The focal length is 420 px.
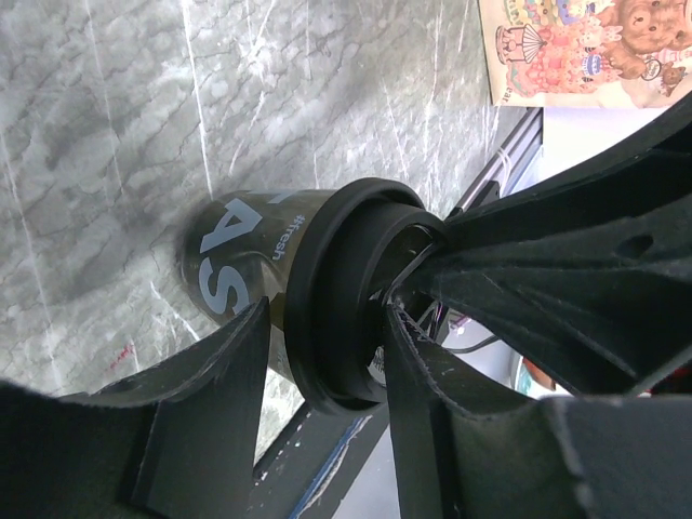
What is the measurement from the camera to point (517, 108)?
52.7 cm

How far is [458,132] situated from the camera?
40.8 cm

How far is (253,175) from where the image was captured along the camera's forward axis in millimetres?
223

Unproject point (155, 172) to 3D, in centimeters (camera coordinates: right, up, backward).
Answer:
(-8.1, 3.8, -18.0)

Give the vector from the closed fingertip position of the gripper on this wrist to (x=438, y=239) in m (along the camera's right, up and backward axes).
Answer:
(0.042, 0.026, -0.014)

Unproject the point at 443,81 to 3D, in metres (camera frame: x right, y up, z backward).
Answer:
(0.086, 0.156, -0.364)

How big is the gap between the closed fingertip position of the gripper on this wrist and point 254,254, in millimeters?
36

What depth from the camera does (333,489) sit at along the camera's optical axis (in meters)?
0.347

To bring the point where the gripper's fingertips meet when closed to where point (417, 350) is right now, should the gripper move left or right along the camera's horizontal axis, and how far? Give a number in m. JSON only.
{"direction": "right", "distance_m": 0.023}

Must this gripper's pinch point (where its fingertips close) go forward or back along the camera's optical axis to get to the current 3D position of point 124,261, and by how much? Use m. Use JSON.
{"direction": "forward", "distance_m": 0.028}

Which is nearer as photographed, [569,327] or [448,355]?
[448,355]

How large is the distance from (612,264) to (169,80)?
17.6 cm

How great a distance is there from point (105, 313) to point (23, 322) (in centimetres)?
2.9

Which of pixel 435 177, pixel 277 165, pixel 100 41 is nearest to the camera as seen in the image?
pixel 100 41

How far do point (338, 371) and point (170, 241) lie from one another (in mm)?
106

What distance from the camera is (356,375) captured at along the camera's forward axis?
0.136 m

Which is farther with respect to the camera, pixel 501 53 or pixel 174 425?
pixel 501 53

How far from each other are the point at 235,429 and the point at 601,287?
0.105 metres

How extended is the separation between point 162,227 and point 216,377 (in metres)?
0.123

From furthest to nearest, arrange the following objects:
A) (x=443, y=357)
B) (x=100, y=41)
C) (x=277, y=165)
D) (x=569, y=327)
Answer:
(x=277, y=165) → (x=100, y=41) → (x=569, y=327) → (x=443, y=357)

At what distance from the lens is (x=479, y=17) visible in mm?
394

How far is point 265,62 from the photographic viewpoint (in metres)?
0.213

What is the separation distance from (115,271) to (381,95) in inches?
8.27

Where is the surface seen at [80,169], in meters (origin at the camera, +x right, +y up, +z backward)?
(-0.099, 0.035, -0.157)

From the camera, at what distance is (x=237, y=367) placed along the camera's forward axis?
101 millimetres

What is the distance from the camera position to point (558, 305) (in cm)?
13.0

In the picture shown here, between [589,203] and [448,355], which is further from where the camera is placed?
[589,203]
